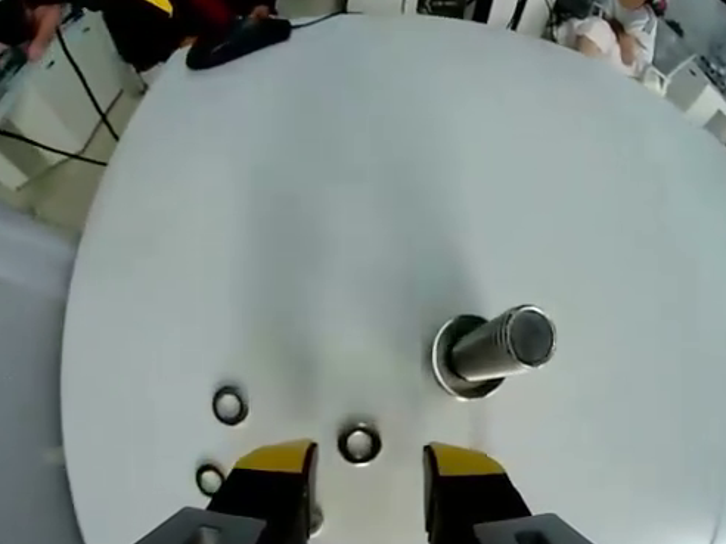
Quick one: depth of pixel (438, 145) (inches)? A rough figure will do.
roughly 7 in
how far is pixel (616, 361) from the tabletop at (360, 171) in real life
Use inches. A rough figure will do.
roughly 8 in
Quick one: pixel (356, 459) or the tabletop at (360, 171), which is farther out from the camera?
the tabletop at (360, 171)
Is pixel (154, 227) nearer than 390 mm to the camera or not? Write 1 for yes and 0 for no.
1
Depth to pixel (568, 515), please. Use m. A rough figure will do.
roughly 0.10 m
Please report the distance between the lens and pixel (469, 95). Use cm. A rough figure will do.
roughly 22 cm
